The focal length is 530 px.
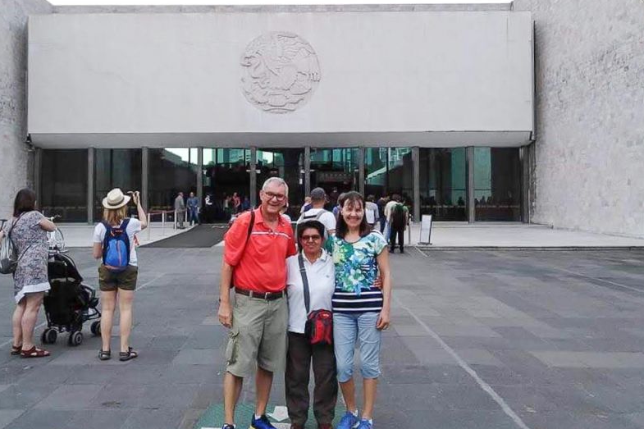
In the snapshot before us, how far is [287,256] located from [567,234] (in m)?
19.8

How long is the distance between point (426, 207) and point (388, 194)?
2123mm

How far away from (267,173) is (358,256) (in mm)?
24276

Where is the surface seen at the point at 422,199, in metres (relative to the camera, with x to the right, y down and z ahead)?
(5.23, -0.78, 27.77)

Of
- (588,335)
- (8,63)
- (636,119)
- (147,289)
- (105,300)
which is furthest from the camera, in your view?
(8,63)

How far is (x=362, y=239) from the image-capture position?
3469 mm

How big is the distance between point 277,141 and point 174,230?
7.06 m

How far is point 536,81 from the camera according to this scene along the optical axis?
85.2 ft

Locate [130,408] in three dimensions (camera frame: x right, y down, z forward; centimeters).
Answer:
(-142, 143, 388)

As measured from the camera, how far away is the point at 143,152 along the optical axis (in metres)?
26.5

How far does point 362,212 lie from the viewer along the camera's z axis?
347 cm

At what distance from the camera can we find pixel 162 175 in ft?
88.3

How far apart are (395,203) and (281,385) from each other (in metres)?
10.4

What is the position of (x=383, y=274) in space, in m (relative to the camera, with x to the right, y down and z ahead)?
(0.40, 0.39, 3.47)

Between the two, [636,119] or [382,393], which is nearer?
[382,393]

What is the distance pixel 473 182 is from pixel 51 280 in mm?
24398

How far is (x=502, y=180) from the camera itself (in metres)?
27.7

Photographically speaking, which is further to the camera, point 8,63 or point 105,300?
point 8,63

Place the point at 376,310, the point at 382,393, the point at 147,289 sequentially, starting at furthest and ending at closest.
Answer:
the point at 147,289, the point at 382,393, the point at 376,310

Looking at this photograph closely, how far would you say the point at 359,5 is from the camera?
88.5 ft

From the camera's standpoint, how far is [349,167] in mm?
27304

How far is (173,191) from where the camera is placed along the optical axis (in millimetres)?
27506
